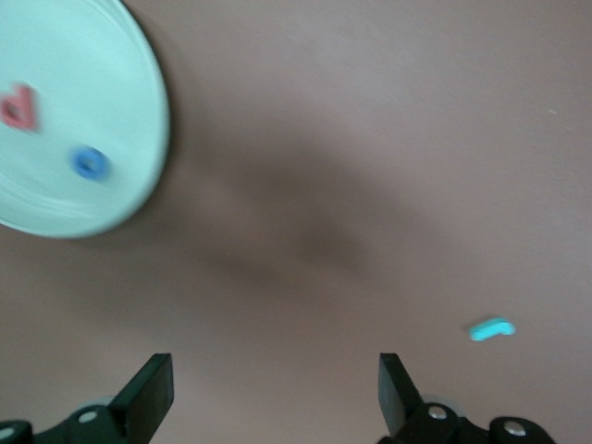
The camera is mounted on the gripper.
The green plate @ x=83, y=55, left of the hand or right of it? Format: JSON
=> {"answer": "left"}
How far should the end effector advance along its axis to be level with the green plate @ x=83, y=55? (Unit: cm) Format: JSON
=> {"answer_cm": 11}
